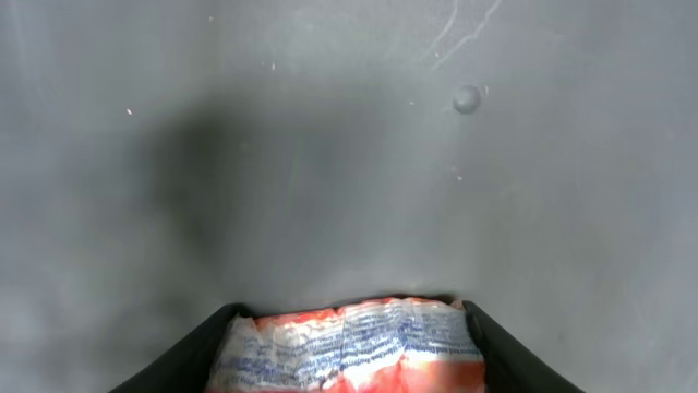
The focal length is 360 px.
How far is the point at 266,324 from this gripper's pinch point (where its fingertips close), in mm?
21

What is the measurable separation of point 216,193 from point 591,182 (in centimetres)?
9.7

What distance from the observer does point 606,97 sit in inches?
3.48

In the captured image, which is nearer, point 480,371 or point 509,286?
point 480,371

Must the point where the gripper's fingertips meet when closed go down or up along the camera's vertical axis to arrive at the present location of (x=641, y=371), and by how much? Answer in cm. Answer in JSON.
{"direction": "down", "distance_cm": 2.3}

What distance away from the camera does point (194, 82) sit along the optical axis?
3.06 inches

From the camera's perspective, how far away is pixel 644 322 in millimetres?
108

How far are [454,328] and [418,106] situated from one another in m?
0.051

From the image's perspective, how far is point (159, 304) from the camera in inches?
3.58

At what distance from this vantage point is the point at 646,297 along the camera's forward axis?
4.15 inches

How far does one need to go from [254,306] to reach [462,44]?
0.083 metres

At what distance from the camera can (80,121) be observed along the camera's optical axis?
7.7cm

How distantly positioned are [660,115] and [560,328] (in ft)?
0.212

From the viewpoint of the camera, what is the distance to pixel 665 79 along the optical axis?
8.9 centimetres

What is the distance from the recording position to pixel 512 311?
4.00 inches

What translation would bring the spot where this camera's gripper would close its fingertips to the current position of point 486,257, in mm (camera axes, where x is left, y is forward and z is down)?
(-38, 1, -17)

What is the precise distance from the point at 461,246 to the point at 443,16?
5.7 centimetres

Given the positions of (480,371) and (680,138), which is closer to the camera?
(480,371)

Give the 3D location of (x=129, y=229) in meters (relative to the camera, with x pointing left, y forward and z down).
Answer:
(0.053, 0.085, 0.008)

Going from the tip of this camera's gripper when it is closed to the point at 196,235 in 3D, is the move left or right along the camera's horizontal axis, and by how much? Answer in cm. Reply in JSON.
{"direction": "left", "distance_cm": 3.7}

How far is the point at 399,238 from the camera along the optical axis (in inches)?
3.63

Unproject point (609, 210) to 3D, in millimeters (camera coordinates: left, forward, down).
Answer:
(-72, 97, 4)

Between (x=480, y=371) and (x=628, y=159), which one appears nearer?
(x=480, y=371)

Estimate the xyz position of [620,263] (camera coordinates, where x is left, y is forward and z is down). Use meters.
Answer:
(-0.078, 0.101, 0.019)

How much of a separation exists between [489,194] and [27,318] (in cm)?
12.2
